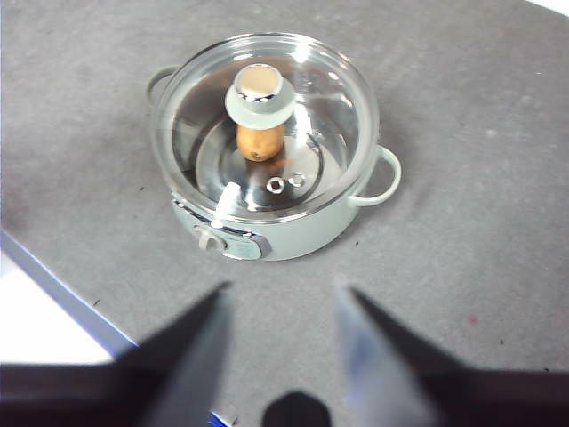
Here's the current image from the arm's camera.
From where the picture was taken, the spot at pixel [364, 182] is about 41.6 centimeters away.
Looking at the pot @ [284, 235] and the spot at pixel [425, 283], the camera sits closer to the pot @ [284, 235].
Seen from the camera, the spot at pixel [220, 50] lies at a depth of 45.5 centimeters.
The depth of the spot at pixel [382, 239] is 51.2 centimeters.
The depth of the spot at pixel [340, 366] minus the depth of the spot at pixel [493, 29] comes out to -19.1 centimeters.
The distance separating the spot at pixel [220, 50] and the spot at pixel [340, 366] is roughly 38.2 centimeters.
